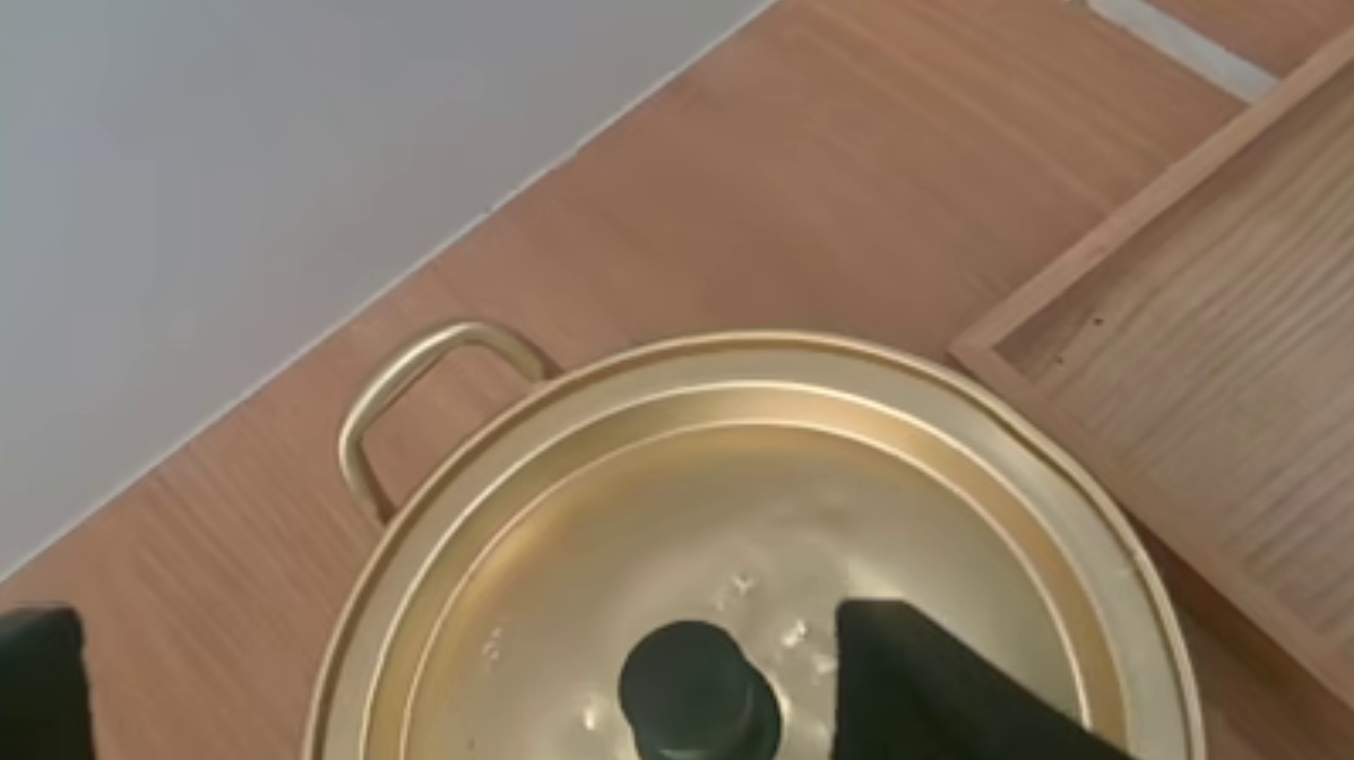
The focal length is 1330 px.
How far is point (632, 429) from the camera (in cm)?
29.2
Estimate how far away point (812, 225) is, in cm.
39.3
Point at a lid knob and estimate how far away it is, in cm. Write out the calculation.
Position in the image: (700, 700)
Edge pixels: (637, 742), (765, 678)
Size in pixels = √((765 - 637)² + (742 - 678)²) = 143 px
True size ≈ 2.5 cm
Depth = focal length · true size / size in pixels = 1330 · 2.5 / 143 = 23.3 cm
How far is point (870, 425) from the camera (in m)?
0.28
